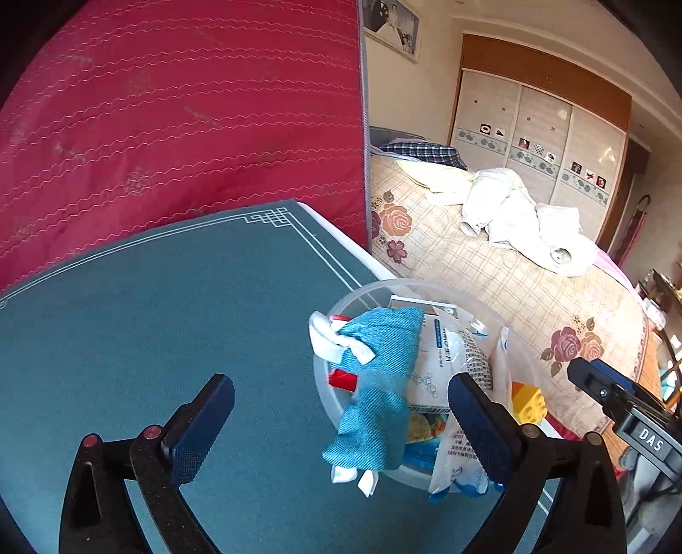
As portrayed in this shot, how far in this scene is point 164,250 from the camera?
0.33 meters

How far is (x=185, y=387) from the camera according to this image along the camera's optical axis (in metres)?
0.19

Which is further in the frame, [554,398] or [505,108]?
[505,108]

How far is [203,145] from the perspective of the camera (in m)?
0.43

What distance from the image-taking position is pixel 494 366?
0.468 ft

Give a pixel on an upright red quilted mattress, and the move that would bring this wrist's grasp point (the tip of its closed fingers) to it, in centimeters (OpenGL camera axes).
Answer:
[179,111], offset (-34.5, 43.4, -23.5)

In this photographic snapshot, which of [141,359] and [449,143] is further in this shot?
[449,143]

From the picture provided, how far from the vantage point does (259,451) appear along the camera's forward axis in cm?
16.4

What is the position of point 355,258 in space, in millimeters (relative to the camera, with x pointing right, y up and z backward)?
(19, 60, -370)

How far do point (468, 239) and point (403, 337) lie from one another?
33.17 inches

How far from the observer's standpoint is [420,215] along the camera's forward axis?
2.941 feet

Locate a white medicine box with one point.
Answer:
(431, 362)

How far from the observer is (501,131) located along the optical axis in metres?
2.31

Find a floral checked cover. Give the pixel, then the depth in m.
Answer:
(489, 273), 0.791 m

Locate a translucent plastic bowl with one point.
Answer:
[489,307]

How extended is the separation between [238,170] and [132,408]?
51.9 cm

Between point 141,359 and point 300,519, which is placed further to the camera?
point 141,359

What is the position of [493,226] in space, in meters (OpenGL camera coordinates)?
(0.540, 0.263, -0.802)

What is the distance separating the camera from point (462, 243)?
0.85 metres

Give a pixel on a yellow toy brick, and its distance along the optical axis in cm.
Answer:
(528, 405), 15.8 cm

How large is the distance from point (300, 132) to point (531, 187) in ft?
10.52

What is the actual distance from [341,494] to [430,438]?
0.07 m

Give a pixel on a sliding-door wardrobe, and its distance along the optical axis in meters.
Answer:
(536, 141), 2.057 meters
